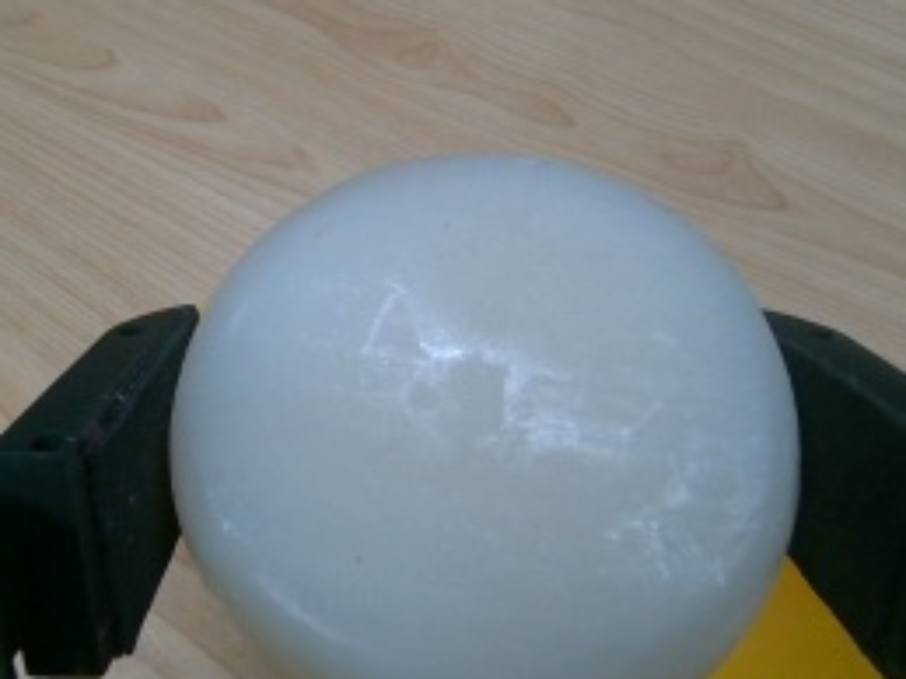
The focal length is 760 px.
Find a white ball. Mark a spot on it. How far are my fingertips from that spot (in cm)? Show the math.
Where the fingertips would meet: at (460, 387), depth ~ 11.2 cm
White ball: at (487, 432), depth ~ 7.3 cm
Ahead = object depth - fingertip depth = 7.3 - 11.2 = -3.9 cm
Right of the fingertips ~ -0.1 cm
Down from the fingertips ~ 0.1 cm
Total distance = sqrt(ahead**2 + right**2 + down**2) = sqrt((-3.9)**2 + (-0.1)**2 + 0.1**2) = 3.9 cm
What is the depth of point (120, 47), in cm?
26.5
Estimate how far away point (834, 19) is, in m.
0.259
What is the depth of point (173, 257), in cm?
21.8
